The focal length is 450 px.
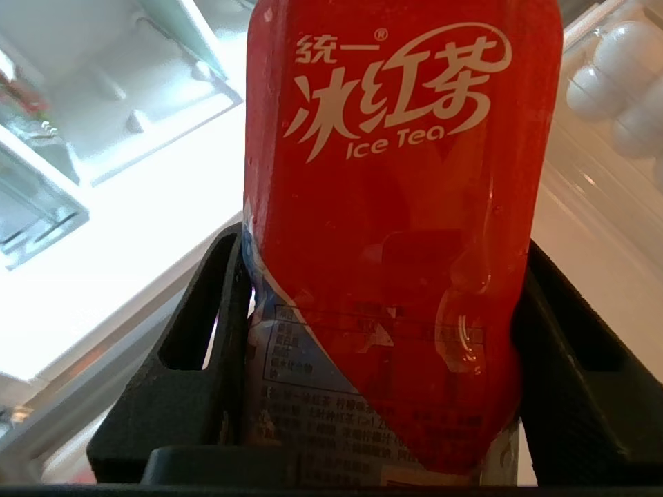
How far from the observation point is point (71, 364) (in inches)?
15.03

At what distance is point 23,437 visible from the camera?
0.32 m

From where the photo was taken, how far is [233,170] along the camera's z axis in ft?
1.45

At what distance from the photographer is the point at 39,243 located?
1.469ft
